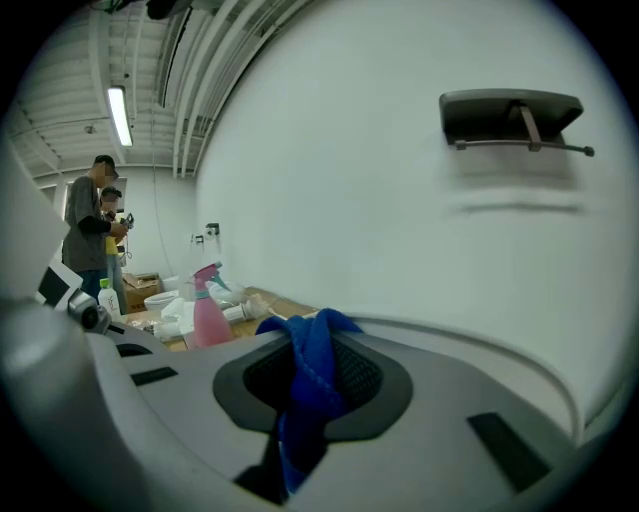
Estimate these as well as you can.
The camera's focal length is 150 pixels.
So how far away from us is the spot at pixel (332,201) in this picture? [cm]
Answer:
It's about 40.4 cm away.
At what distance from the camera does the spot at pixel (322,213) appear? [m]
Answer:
Roughly 0.431 m.
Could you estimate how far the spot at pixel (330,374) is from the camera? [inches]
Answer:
3.1 in.
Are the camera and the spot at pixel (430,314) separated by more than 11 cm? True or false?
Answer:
True.
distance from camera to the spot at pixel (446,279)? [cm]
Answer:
It's 24.2 cm away.
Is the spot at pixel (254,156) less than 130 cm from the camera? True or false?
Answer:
True.
